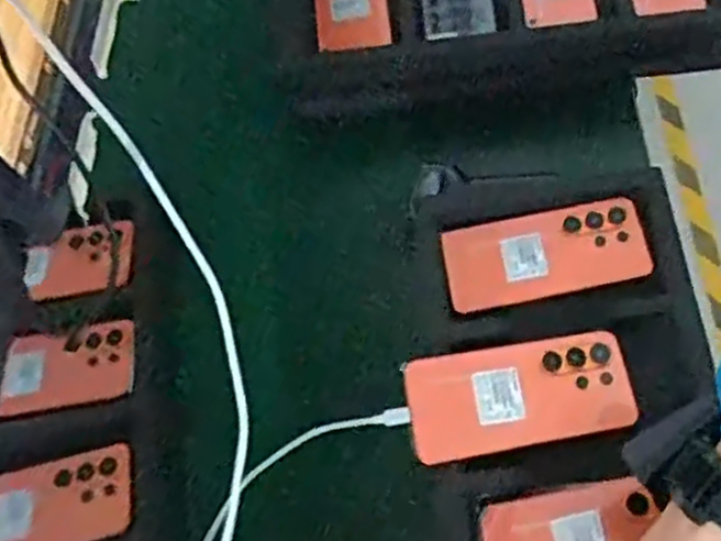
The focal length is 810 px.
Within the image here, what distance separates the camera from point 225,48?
2.641 feet

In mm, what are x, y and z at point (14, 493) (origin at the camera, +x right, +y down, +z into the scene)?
(-303, 196, 823)

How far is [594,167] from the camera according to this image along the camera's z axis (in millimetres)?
807

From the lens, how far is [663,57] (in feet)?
2.78

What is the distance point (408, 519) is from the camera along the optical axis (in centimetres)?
61.0

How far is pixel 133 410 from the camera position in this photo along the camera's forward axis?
0.83 metres

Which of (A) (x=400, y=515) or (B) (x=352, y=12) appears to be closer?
(A) (x=400, y=515)

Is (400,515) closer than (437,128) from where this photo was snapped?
Yes

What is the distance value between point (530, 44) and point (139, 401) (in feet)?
1.76

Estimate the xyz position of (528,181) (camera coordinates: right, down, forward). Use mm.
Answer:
(173, -91, 816)

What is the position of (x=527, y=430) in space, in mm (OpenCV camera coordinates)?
(130, 122, 625)

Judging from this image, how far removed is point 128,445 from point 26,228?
0.48 metres

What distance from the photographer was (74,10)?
42.8 centimetres

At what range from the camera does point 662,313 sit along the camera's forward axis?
26.38 inches

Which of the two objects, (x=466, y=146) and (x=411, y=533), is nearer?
(x=411, y=533)

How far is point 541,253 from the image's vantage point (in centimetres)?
69.5

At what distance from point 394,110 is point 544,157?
17.2 centimetres

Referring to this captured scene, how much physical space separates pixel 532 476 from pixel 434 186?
308 millimetres

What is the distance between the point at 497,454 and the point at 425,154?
34.4 cm

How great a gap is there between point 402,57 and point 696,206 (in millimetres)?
1061

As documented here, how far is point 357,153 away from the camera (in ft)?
2.70
